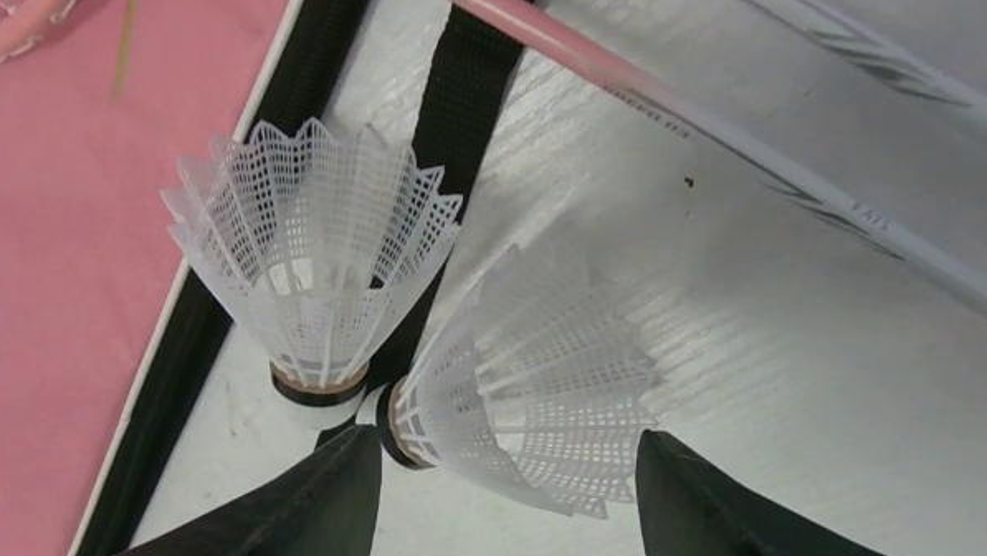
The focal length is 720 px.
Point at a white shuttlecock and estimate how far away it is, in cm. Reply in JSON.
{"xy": [313, 230], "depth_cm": 19.2}
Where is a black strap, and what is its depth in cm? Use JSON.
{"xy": [480, 53], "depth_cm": 16.3}
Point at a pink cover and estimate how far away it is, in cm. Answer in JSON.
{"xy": [2, 257], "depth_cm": 21.1}
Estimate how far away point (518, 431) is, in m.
0.187
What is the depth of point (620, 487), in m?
0.197
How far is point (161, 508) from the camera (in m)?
0.265
